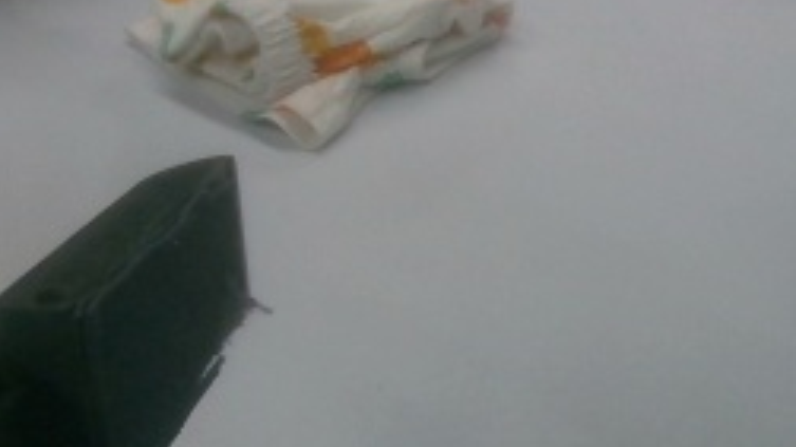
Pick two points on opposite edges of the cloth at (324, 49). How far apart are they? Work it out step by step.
True span ~ 15.5 cm
Opposite edges: (138, 22), (446, 68)
Span in the image = sqrt((446 - 138)**2 + (68 - 22)**2) = 311 px
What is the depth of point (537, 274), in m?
0.215
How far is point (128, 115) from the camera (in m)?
0.290
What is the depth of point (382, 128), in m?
0.280
